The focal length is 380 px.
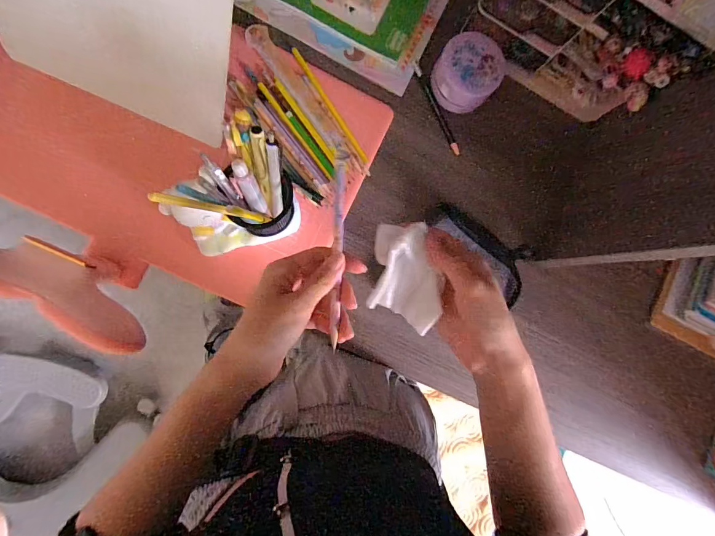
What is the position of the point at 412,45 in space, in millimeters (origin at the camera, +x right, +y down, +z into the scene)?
(75, -304, 517)

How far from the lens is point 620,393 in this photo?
1.827 ft

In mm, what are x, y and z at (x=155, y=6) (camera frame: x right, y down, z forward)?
(-198, -257, 372)

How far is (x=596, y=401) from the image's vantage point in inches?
21.66

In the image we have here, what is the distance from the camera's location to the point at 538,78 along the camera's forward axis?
52.4 cm

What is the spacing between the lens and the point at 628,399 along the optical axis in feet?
1.831

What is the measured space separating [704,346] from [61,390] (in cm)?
142.0

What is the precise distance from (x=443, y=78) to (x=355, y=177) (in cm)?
17.0

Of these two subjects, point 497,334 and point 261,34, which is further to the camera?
point 261,34

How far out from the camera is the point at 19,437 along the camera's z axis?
1084mm

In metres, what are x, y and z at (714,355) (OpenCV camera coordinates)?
(0.535, 0.132, 0.568)

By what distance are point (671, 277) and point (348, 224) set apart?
0.472 metres

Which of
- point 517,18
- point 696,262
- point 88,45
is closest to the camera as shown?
point 88,45

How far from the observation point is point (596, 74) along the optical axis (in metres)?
0.455

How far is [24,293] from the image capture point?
13.22 inches

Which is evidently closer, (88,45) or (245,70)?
(88,45)

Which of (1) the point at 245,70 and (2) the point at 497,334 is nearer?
(2) the point at 497,334

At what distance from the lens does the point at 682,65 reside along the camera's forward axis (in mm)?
396

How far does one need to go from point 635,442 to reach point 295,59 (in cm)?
72.4

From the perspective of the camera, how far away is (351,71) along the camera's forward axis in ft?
1.674

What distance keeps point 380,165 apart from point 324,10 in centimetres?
21.0

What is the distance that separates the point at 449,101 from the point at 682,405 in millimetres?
564

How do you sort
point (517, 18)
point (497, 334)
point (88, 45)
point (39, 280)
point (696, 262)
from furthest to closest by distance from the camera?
point (696, 262)
point (517, 18)
point (88, 45)
point (39, 280)
point (497, 334)
